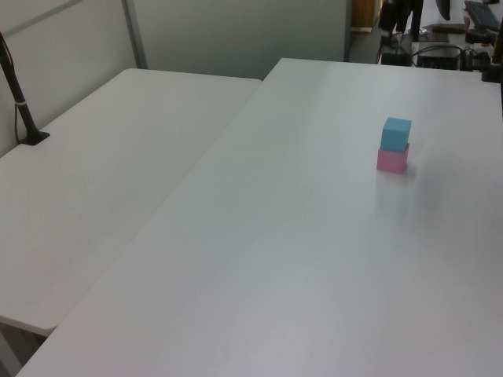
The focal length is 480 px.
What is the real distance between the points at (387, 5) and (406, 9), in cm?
10.6
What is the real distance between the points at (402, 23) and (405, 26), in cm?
0.8
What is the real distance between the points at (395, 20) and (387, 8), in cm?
4.3
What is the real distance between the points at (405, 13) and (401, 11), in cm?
8.3
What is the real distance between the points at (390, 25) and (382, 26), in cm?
1.7
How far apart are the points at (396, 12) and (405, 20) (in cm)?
7.9
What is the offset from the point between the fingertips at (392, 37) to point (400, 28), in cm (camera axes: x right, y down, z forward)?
2.5, -2.7, 2.3
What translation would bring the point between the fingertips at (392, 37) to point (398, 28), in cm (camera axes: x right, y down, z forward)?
2.1, -2.9, 2.6
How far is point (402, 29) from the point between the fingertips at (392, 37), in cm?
4.4
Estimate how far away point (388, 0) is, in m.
1.003
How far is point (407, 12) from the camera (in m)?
1.096
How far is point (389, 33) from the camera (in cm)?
105.4
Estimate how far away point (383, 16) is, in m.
1.018
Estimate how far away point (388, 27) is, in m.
1.022
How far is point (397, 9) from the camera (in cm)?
103.1
